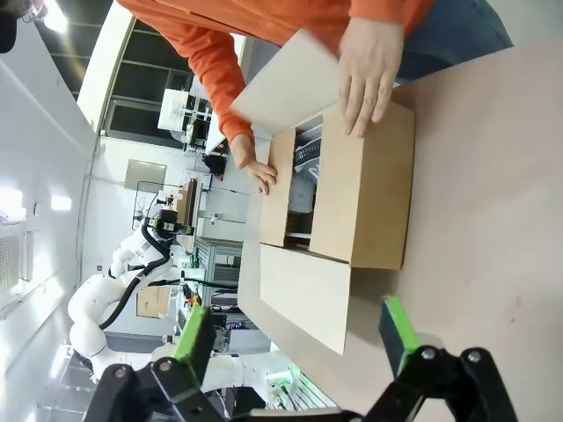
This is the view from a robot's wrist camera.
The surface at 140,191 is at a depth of 200.7 in.
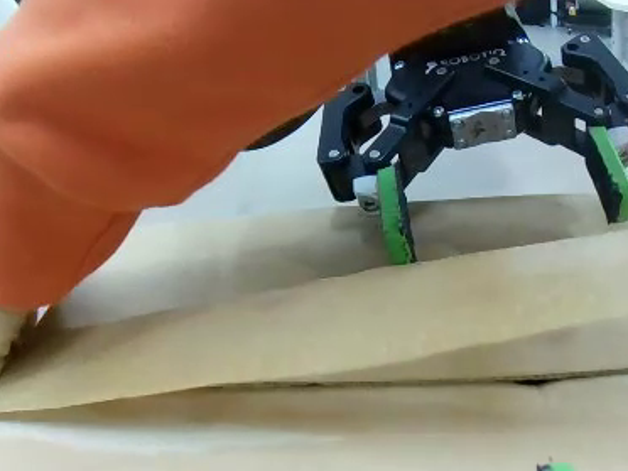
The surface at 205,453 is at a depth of 7.6 in.
